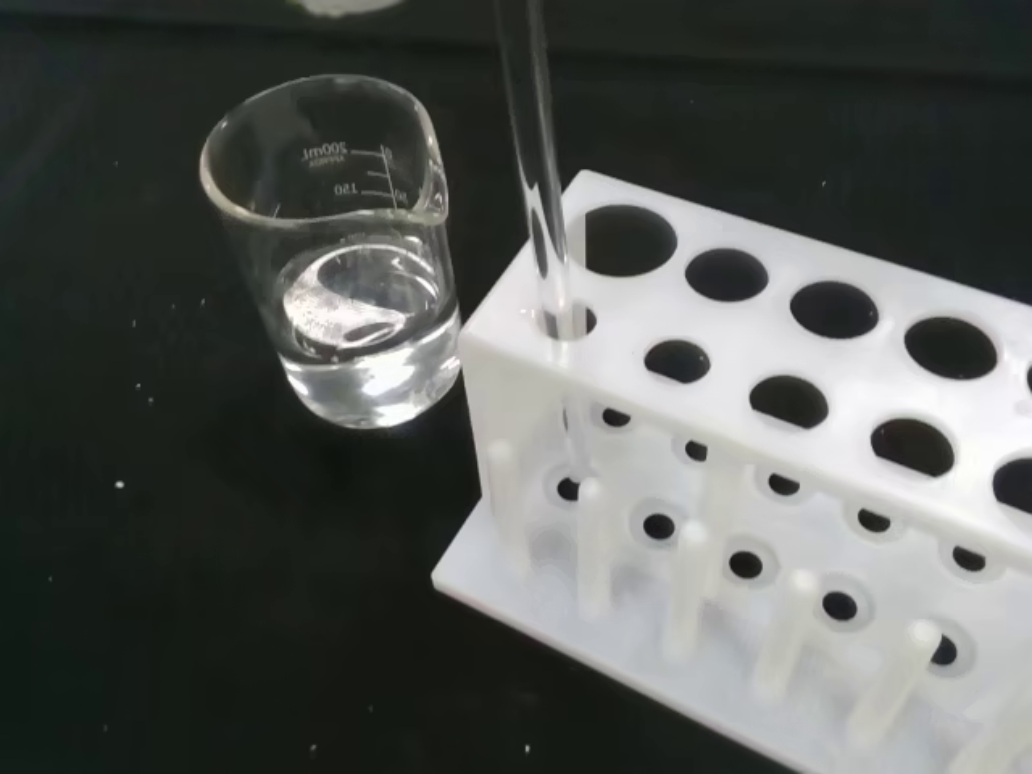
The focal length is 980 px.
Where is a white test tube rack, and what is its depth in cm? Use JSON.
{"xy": [808, 470], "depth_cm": 22.3}
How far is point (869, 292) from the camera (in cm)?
25.1
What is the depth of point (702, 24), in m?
0.473
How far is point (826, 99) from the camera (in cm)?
43.4
